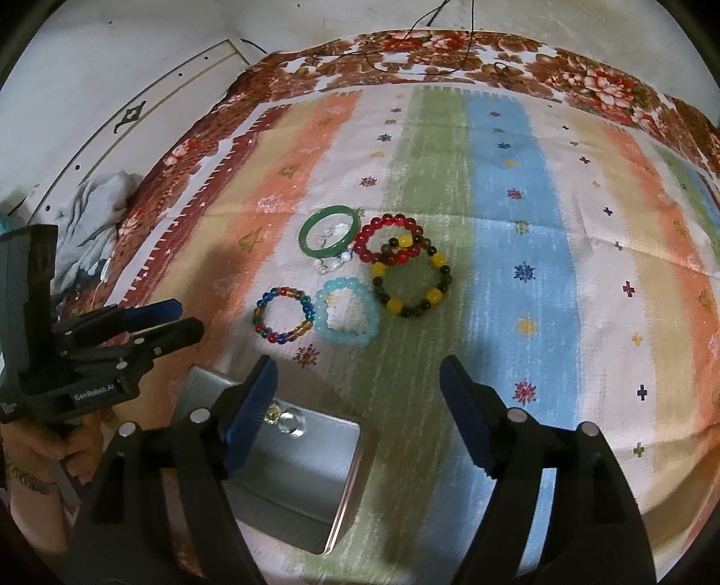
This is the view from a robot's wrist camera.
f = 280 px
- For the cloth at 539,269 and the tin at 287,467, whose distance to the camera is larger?
= cloth
- Is point 219,101 nearer the camera than point 393,120, or is it the reverse?
= point 393,120
- depth of point 411,420
(in mm) No need to be exact.
= 199
- So how far away from us is point 474,89 in this picture? (in mm) No need to be exact.
= 447
- Is point 506,79 nearer to the camera than point 480,184, or the other way round?
= point 480,184
- Find the distance between point 273,441 and the camera. (in mm) No need to be exact.
= 206
